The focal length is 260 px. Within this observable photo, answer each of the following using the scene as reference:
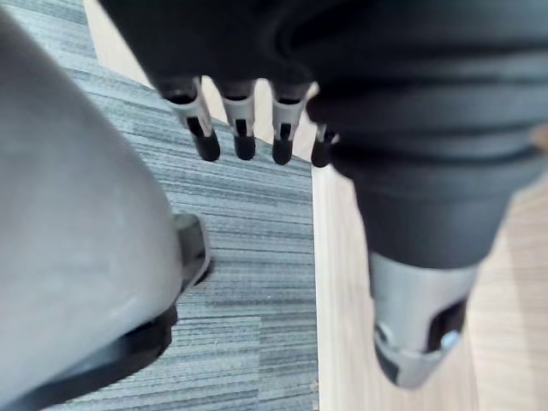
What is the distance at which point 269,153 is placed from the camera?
22.21 inches

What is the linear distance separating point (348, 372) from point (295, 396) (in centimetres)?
10.8

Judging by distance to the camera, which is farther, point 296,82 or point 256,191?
point 256,191

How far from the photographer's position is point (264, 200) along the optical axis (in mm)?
532

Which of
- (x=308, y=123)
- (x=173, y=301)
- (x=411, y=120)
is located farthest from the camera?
(x=308, y=123)

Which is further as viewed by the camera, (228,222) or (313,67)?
(228,222)

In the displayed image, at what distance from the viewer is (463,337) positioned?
55.3 centimetres

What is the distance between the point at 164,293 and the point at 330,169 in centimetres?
50.7

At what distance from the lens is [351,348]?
0.456 meters

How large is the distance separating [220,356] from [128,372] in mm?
428

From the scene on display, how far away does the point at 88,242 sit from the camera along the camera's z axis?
0.046 metres

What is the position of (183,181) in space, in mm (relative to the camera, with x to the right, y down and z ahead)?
(-179, -57, 478)

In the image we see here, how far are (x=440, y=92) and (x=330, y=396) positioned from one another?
544mm

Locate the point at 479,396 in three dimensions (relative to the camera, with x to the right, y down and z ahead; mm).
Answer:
(405, 379, 526)

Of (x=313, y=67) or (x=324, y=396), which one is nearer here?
(x=313, y=67)

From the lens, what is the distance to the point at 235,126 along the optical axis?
0.155 metres

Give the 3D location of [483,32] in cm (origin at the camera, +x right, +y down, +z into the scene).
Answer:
(2.7, -2.4, 3.4)

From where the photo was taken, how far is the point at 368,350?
0.468m

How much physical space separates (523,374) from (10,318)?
69.8 centimetres

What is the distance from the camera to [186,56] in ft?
0.205

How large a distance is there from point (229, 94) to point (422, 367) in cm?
12.9

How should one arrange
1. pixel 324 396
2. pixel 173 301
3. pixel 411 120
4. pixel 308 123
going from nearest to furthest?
pixel 411 120 → pixel 173 301 → pixel 308 123 → pixel 324 396

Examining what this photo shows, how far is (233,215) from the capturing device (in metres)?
0.498
